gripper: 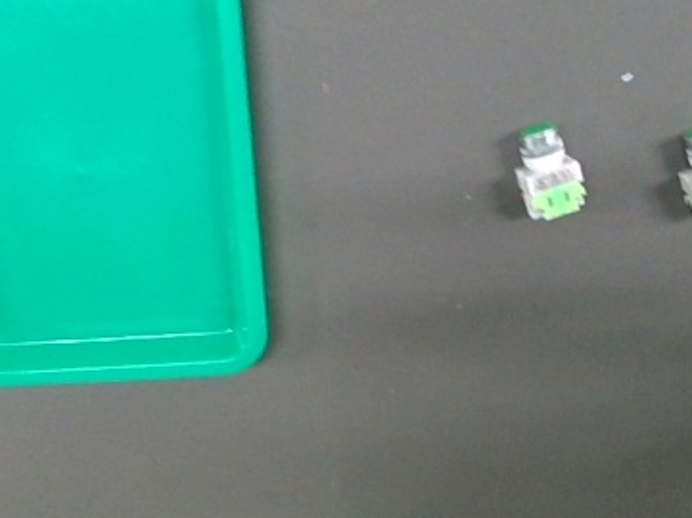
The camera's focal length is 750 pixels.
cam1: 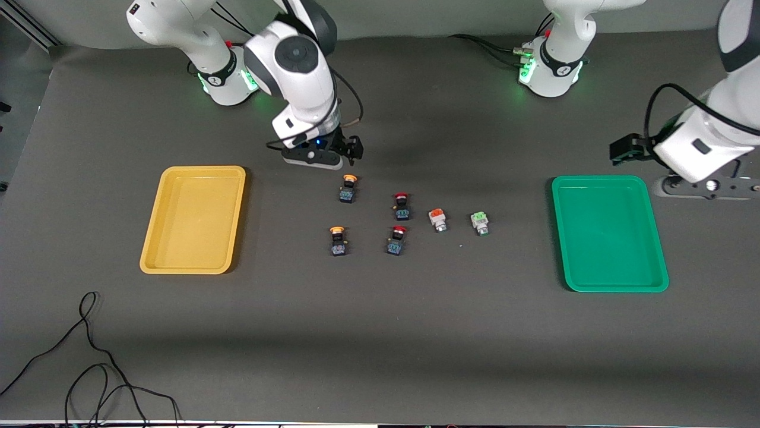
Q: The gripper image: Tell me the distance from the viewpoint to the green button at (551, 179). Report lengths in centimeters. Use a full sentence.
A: The green button at (551, 179) is at a depth of 51.3 cm.
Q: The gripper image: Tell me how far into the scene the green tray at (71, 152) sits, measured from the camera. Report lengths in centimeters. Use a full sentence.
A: In camera coordinates, the green tray at (71, 152) has a depth of 55.2 cm.
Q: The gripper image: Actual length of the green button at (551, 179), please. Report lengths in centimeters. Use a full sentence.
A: Tip to tip, the green button at (551, 179) measures about 6.4 cm.
